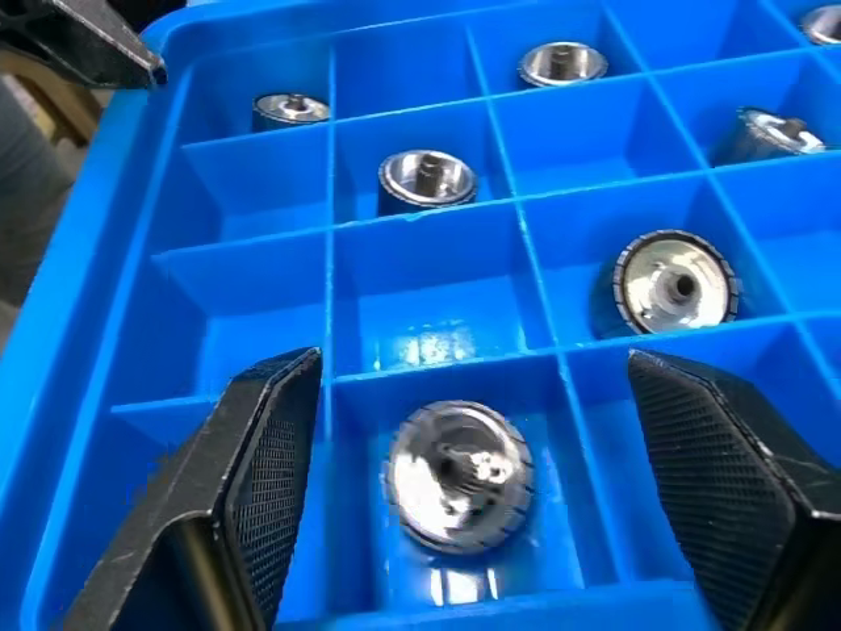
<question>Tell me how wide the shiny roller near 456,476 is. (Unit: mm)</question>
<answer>Approx. 34 mm</answer>
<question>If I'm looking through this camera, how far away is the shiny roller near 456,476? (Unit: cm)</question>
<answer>Approx. 11.9 cm</answer>
